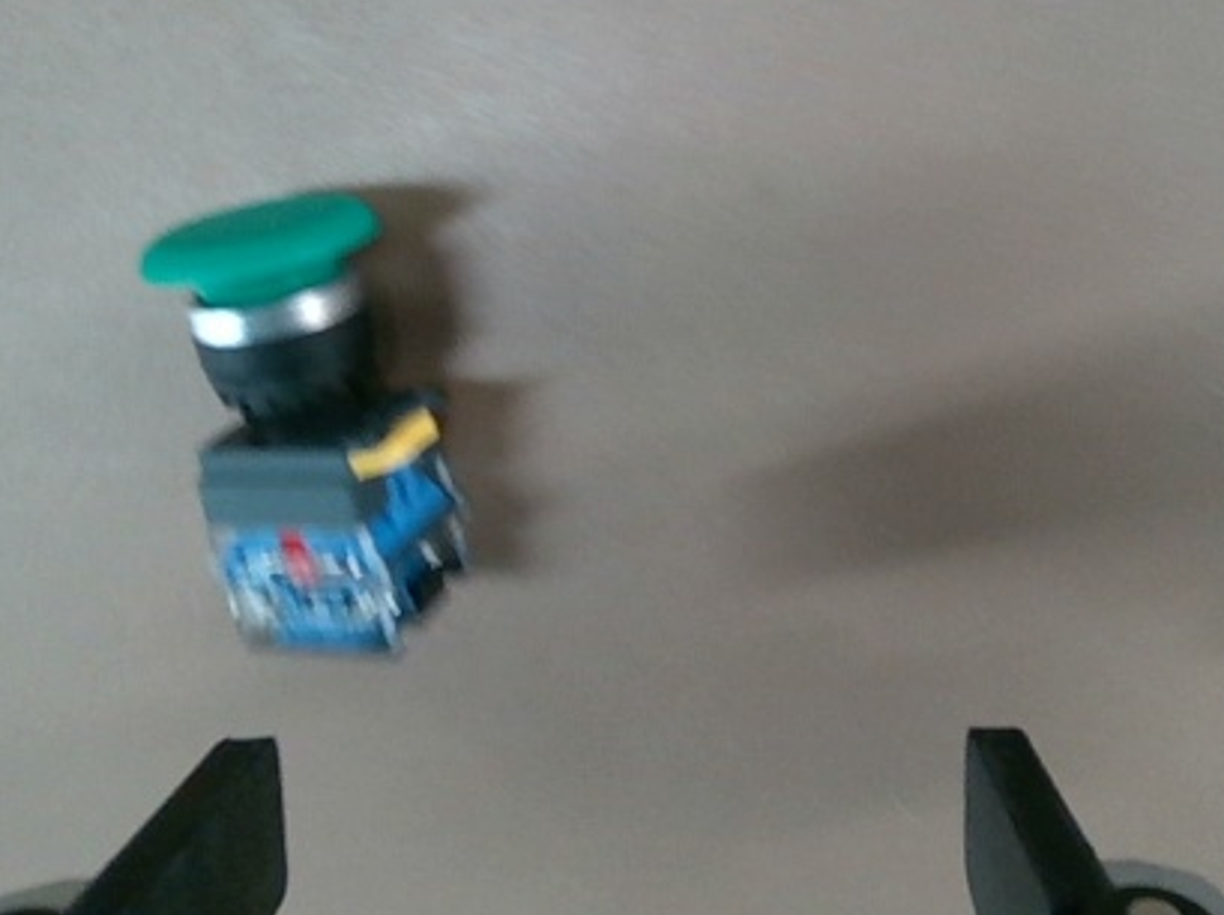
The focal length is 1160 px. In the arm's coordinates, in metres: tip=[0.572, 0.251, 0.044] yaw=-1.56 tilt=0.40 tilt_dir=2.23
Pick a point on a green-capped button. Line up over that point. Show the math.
Green-capped button: pixel (252, 255)
Going straight down, the gripper lands at: (731, 584)
Error right in the image ~ -0.073 m
Error up in the image ~ 0.063 m
Image right, in the arm's axes = (cos(yaw), sin(yaw)) = (cos(-1.56), sin(-1.56)) = (0.011, -1.000)
Image up, in the arm's axes = (-sin(yaw), cos(yaw)) = (1.000, 0.011)
Move = error right * image right + error up * image up = -0.073 * (0.011, -1.000) + 0.063 * (1.000, 0.011) = (0.062, 0.074) m
New position = tip + move = (0.572, 0.251) + (0.062, 0.074) = (0.634, 0.325) m
Distance to move = sqrt(0.062**2 + 0.074**2) = 0.097 m
Lined up before the move (within 0.02 m)? 0.097 >= 0.02, so no
